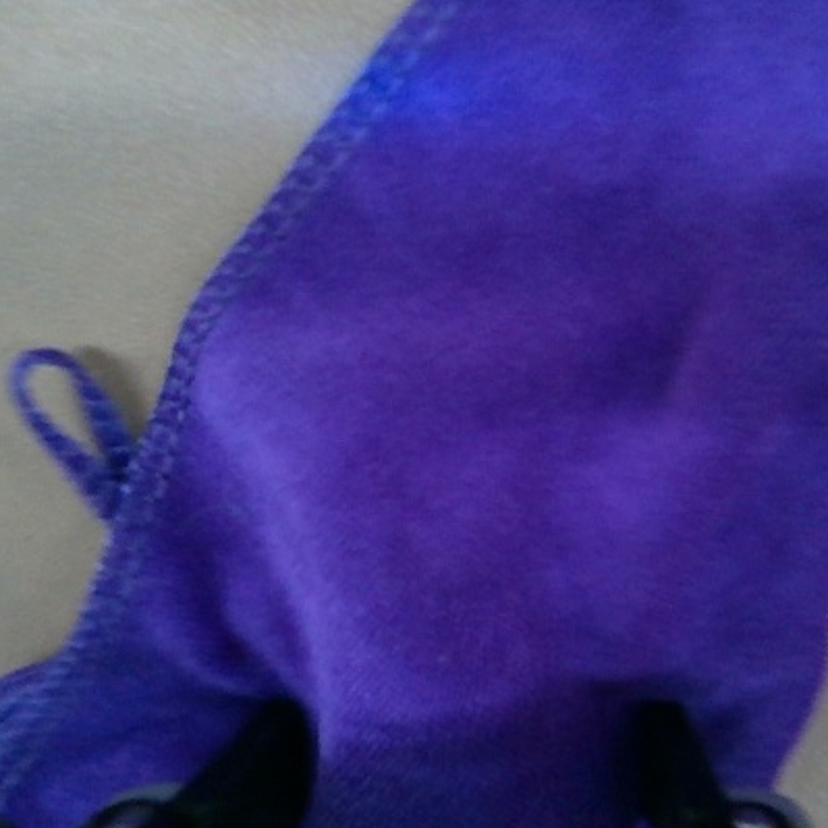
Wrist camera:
tool-frame up/down offset to the cloth seen at <571, 349> = Up by 0.077 meters.
sideways offset of the cloth seen at <571, 349> from fingertips = Right by 0.016 meters.
